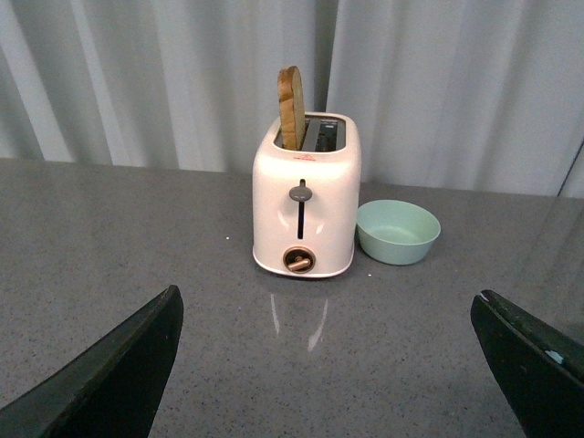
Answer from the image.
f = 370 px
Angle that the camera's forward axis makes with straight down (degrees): 60 degrees
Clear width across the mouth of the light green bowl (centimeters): 12.2 centimeters
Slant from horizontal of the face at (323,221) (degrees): 90 degrees
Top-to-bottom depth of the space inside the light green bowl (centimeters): 4.3 centimeters
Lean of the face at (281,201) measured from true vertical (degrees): 0 degrees
